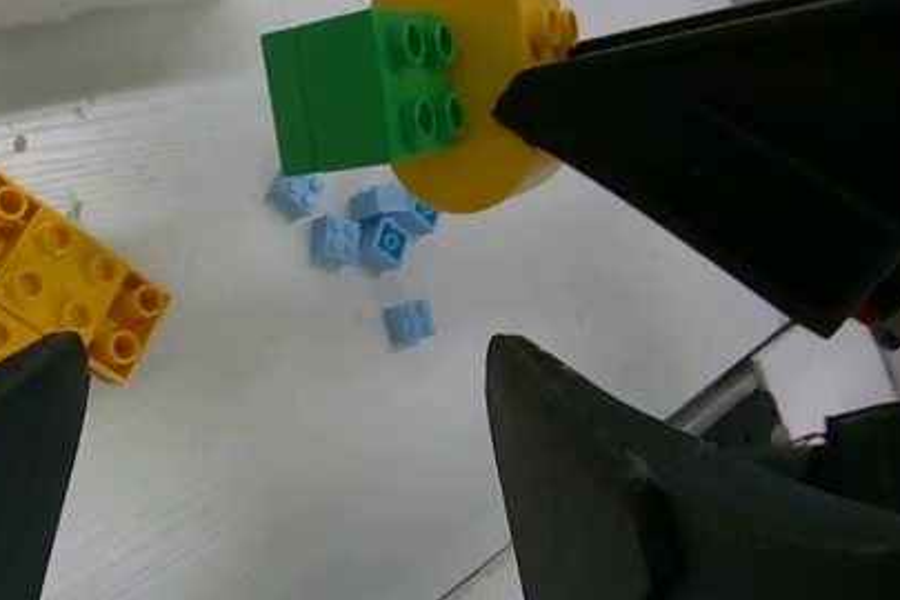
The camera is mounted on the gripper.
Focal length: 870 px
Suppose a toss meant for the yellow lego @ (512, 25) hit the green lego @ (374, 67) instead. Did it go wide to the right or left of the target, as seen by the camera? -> Left
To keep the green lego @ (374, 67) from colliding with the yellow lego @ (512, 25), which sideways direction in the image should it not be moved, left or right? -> Right
